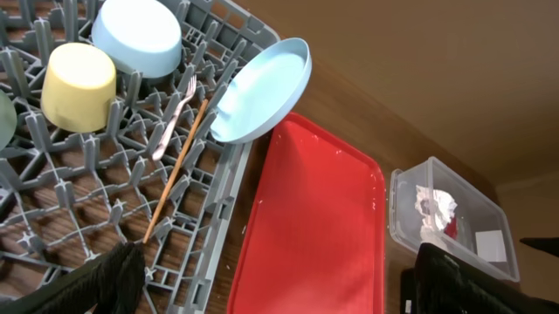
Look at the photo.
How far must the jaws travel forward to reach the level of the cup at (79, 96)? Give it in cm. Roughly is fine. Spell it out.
Twenty-two centimetres
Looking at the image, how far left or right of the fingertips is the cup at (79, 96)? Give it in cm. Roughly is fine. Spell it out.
Twenty-one centimetres to the left
